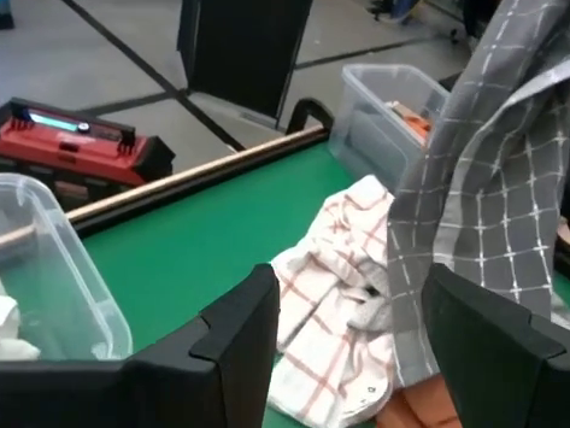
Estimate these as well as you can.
depth of the point at (177,63)
2.5 m.
What's the depth of the point at (315,62) in this frame?
3.1 m.
Quick one: the point at (370,275) or the point at (513,175), which is farther out from the camera?
The point at (370,275).
Of the point at (470,396) and the point at (328,95), which is a longer way from the camera?
The point at (328,95).
What's the depth to the point at (62,141)?
1.2 m.
what is distance between the point at (370,275) and the point at (470,396)
0.4 m.
how far the point at (328,95) from the point at (513,175)
2.6 m.
What is the distance between the point at (315,62) and the point at (62,141), measured point to point?
2.3 m.
